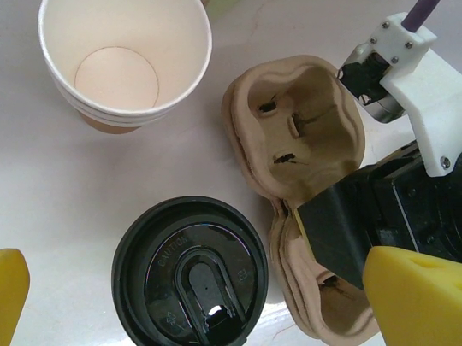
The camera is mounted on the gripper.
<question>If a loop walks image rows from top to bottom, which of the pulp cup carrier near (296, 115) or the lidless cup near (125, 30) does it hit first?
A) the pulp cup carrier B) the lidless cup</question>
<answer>B</answer>
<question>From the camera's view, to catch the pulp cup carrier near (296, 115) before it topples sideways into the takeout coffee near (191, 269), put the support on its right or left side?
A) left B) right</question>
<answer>A</answer>
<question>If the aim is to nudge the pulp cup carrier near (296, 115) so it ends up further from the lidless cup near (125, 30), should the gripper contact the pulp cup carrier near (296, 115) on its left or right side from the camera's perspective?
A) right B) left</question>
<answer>B</answer>
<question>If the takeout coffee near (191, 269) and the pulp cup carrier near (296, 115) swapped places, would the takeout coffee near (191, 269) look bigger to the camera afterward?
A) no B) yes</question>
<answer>A</answer>
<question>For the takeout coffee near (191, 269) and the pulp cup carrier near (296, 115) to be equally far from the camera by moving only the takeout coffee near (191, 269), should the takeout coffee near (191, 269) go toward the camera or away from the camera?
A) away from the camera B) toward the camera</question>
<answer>A</answer>
